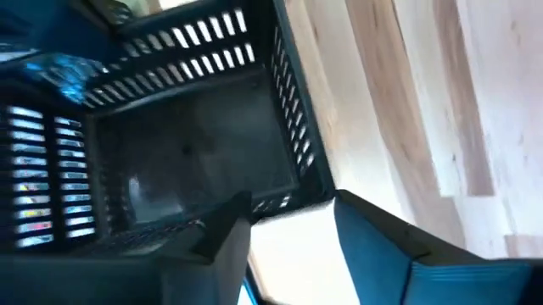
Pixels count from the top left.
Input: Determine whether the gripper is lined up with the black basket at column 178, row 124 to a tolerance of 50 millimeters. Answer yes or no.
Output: No
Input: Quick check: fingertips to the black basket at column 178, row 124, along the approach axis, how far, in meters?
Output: 0.138 meters or so.
